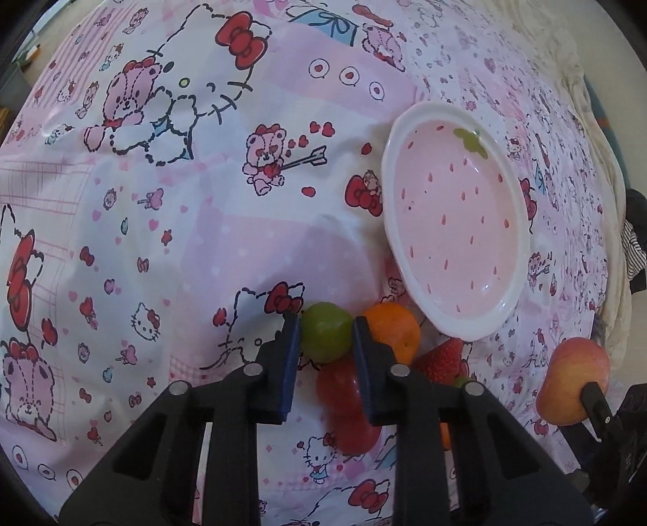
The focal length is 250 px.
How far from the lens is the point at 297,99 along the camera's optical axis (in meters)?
0.135

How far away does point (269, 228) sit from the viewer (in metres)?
0.123

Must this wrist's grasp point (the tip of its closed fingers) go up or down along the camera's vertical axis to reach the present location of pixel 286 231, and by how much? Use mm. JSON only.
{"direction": "up", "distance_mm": 49}

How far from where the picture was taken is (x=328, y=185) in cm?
14.8

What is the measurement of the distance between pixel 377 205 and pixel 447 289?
0.092m

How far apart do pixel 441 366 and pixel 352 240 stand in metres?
0.105

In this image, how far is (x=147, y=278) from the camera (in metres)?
0.096

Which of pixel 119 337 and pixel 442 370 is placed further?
pixel 442 370

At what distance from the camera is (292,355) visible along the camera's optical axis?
3.59 inches

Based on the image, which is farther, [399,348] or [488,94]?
[488,94]

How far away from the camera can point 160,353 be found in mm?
101

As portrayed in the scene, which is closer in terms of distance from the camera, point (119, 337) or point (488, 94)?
point (119, 337)

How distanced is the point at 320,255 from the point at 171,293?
3.14 inches

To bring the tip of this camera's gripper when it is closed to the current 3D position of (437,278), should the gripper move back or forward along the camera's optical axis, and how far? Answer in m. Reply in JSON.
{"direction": "forward", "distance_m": 0.049}

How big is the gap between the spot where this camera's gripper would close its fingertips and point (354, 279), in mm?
33

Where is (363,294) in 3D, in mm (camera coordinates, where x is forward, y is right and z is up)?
(150, 24, -21)

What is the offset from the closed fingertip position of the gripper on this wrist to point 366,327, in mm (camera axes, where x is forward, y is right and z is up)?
(-22, 19, 4)

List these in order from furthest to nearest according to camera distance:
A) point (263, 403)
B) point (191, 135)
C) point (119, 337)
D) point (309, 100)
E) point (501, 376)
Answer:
point (501, 376), point (309, 100), point (191, 135), point (119, 337), point (263, 403)

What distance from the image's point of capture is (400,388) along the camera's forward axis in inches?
2.75

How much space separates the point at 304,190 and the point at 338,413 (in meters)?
0.133

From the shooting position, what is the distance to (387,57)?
148 mm

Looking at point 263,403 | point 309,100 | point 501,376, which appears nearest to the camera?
point 263,403

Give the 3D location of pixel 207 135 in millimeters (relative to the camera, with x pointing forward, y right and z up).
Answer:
(121, -69, 72)

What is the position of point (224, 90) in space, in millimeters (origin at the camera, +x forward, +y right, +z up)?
(120, -62, 105)

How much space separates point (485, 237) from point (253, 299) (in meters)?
0.215

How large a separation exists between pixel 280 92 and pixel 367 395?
6.59 inches

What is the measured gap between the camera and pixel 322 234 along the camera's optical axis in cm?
13.3
